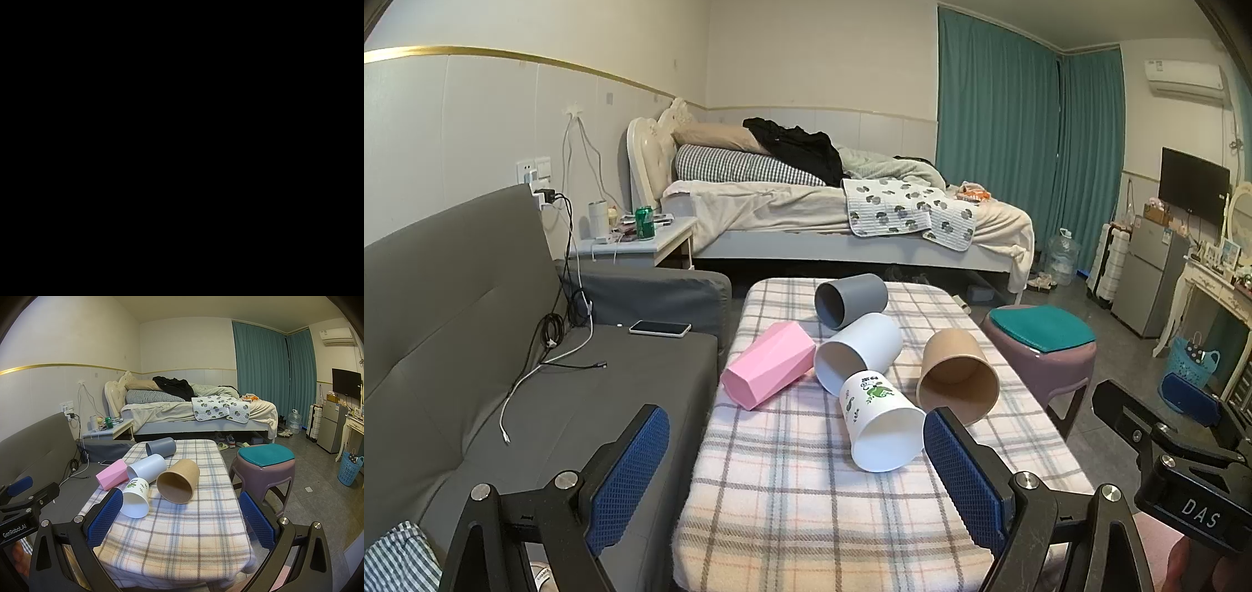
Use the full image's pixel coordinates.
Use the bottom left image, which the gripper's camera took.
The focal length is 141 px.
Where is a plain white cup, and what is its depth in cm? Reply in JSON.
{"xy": [148, 467], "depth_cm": 36.4}
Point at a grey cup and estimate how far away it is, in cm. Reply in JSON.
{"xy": [161, 447], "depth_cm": 49.8}
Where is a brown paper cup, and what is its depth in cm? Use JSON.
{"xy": [178, 482], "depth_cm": 38.1}
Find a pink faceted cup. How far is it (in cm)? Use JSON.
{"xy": [112, 474], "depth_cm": 35.6}
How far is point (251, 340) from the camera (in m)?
2.215
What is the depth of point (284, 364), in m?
2.323
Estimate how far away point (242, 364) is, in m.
2.514
